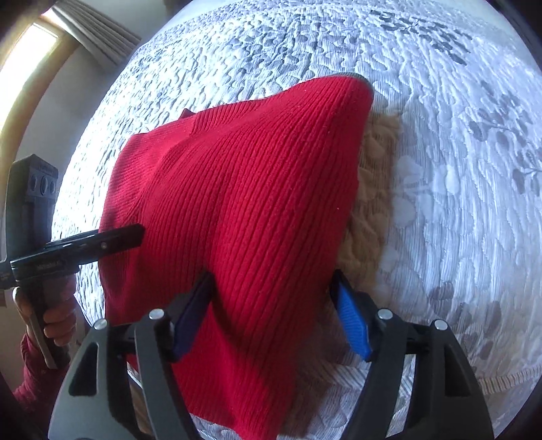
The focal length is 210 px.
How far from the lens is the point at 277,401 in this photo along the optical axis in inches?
3.55

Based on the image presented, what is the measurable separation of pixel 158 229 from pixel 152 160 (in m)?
0.088

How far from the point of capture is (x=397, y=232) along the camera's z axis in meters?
0.120

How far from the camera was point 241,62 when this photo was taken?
0.726 feet

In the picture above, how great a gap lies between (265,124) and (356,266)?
104mm

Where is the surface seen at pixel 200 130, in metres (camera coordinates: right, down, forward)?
(-0.066, -0.085, 0.170)

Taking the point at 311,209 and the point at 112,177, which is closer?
the point at 311,209

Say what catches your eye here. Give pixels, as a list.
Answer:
- curtain (98, 37)

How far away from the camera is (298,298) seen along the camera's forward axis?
94 mm

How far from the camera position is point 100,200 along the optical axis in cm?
24.3

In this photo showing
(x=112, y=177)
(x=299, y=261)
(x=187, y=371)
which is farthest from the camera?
(x=112, y=177)

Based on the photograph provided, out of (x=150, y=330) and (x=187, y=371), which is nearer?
(x=150, y=330)

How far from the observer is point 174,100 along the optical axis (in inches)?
9.77

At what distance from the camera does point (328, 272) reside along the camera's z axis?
0.353ft

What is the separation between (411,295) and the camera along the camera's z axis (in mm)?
107

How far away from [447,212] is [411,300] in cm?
6.9

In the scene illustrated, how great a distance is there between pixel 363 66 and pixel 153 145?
0.241 m

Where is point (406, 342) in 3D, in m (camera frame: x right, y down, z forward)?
(0.049, 0.044, 0.055)
